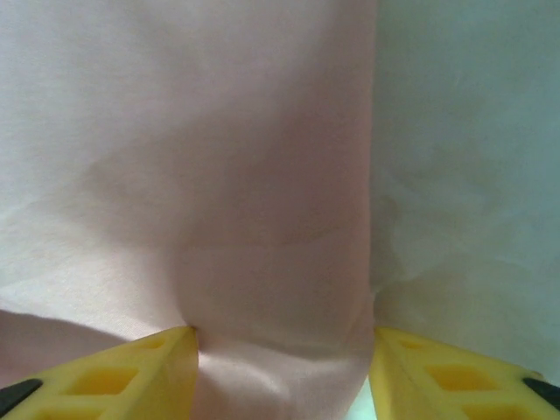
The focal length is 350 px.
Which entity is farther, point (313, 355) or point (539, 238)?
point (313, 355)

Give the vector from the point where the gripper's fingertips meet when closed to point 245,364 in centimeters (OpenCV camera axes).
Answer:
(-1.1, 0.8, 0.5)

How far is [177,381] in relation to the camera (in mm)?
76

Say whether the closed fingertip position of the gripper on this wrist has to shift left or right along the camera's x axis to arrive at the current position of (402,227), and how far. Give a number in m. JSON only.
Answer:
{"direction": "right", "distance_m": 0.029}

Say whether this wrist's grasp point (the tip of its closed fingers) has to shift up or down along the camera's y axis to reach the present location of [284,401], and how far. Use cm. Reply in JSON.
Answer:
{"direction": "down", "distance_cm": 2.1}

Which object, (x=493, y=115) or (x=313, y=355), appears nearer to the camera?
(x=493, y=115)

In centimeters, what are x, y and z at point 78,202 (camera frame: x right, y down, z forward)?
(-5.4, -0.3, 9.2)

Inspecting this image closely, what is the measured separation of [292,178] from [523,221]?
51 mm

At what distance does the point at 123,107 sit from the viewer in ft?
0.275

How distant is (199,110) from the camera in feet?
0.269

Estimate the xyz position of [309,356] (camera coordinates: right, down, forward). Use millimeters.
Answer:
(8, 39, 95)

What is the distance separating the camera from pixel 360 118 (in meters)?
0.077

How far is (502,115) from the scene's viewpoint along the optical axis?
0.068 m

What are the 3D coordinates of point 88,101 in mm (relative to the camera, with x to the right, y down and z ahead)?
(-47, -28, 85)

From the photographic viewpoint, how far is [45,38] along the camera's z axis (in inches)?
3.17

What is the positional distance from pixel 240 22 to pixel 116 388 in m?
0.084

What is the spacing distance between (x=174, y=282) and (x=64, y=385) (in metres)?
0.037

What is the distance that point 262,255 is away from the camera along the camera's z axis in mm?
88

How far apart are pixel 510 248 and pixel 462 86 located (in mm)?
37

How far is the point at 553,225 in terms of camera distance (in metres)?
0.072

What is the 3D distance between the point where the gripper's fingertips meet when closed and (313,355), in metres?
0.009

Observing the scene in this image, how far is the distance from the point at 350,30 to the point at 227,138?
0.036m

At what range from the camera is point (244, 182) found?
0.084m

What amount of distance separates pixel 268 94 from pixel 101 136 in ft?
0.143
